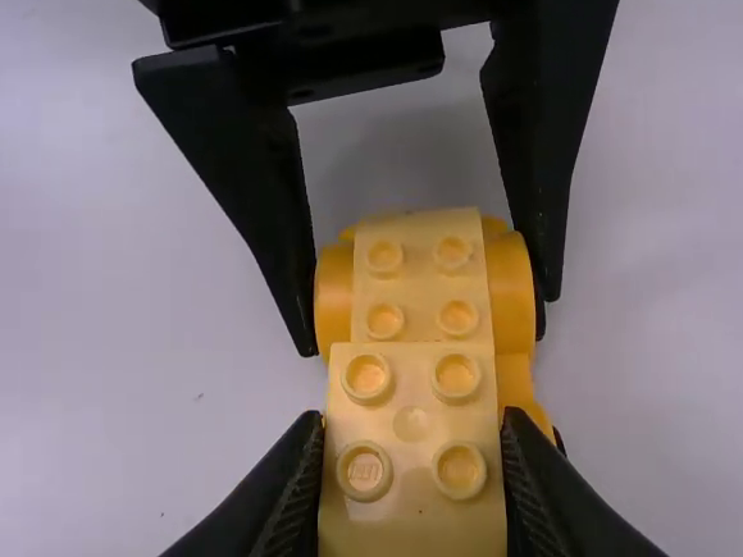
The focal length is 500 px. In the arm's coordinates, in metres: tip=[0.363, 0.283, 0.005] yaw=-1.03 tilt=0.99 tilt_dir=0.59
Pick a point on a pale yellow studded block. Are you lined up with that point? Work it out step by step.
Pale yellow studded block: pixel (410, 482)
Spot straight below the gripper: (415, 439)
Gap right in the picture ≈ -0.001 m
Gap up in the picture ≈ -0.009 m
Picture right, in the arm's axes = (cos(yaw), sin(yaw)) = (cos(-1.03), sin(-1.03)) = (0.515, -0.857)
Picture up, in the arm's axes = (-sin(yaw), cos(yaw)) = (0.857, 0.515)
Move = gap right * picture right + gap up * picture up = -0.001 * (0.515, -0.857) + (-0.009) * (0.857, 0.515) = (-0.008, -0.004) m
New position = tip + move = (0.363, 0.283) + (-0.008, -0.004) = (0.355, 0.279) m
Distance to move = sqrt((-0.008)^2 + (-0.004)^2) = 0.009 m
Lined up (within 0.02 m)? 0.009 < 0.02, so yes
